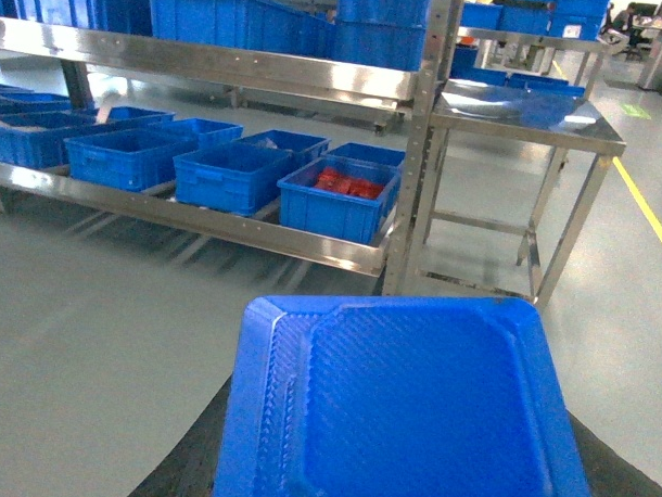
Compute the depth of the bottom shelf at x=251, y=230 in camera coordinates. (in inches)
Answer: 60.9 in.
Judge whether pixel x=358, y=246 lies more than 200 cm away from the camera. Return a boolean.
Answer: False
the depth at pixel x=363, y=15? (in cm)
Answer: 155.1 cm.
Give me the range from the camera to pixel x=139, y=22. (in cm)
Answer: 149.6 cm.
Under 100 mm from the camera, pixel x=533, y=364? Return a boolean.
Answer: True
